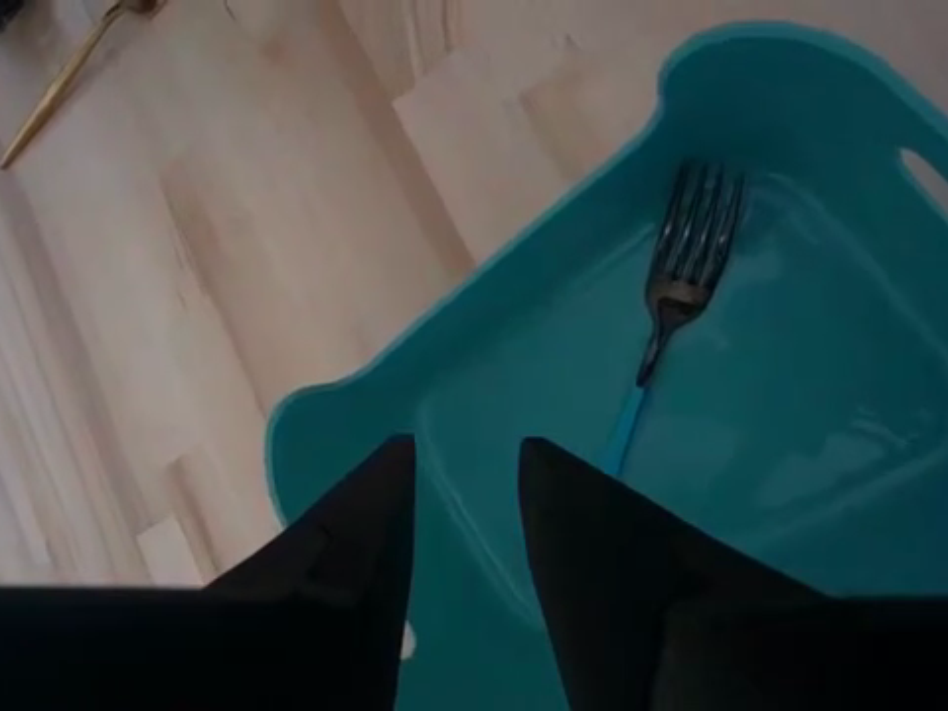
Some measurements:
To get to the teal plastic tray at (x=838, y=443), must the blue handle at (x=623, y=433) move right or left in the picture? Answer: right
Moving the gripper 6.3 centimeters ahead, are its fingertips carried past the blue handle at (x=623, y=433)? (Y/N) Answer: N.
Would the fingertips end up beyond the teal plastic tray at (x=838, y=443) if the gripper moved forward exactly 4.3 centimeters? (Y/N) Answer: N.
